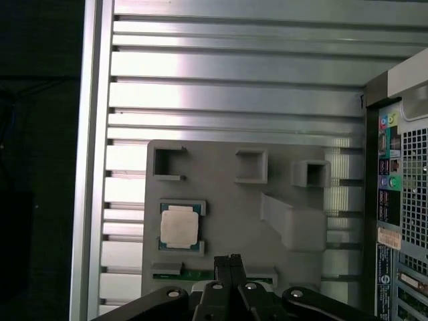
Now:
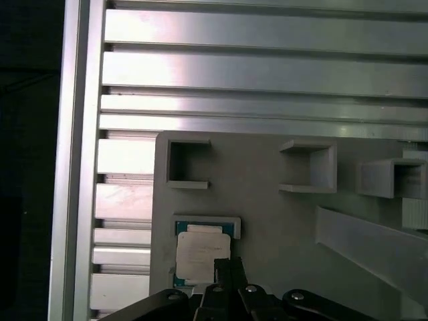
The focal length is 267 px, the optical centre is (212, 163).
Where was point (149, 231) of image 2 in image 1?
[142, 211]
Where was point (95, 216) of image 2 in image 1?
[105, 200]
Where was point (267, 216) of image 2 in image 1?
[226, 200]
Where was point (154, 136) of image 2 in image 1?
[146, 143]
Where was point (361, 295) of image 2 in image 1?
[293, 257]
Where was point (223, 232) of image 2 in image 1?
[193, 211]
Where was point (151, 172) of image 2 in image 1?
[144, 169]
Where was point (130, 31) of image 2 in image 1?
[129, 68]
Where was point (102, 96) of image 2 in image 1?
[109, 115]
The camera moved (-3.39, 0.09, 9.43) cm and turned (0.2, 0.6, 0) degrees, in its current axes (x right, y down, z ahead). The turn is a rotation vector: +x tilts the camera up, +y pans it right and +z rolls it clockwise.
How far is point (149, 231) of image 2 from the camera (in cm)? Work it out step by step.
Same point in image 1: (142, 211)
Lens distortion: small
Without the rotation = (142, 211) rotated by (-0.2, -0.6, 0) degrees = (139, 212)
Disparity in y = 212 − 231 = -19 px
Pixels from centre = 212 − 163 = 49 px
Depth = (focal length × move down − pixels from centre × move ahead) ÷ disparity = (267 × 0.09 − 49 × 9.43) ÷ (-19) = (24.03 − 462.07) ÷ (-19) = -438.04 ÷ (-19) = 23.1 cm
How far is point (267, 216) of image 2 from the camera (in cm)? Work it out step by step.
Same point in image 1: (226, 200)
Lens distortion: small
Without the rotation = (226, 200) rotated by (-0.2, -0.6, 0) degrees = (223, 201)
Disparity in x = 223 − 267 = -44 px
Pixels from centre = 223 − 212 = 11 px
Depth = (focal length × move right − pixels from centre × move ahead) ÷ disparity = (267 × (-3.39) − 11 × 9.43) ÷ (-44) = (-905.13 − 103.73) ÷ (-44) = -1008.86 ÷ (-44) = 22.9 cm
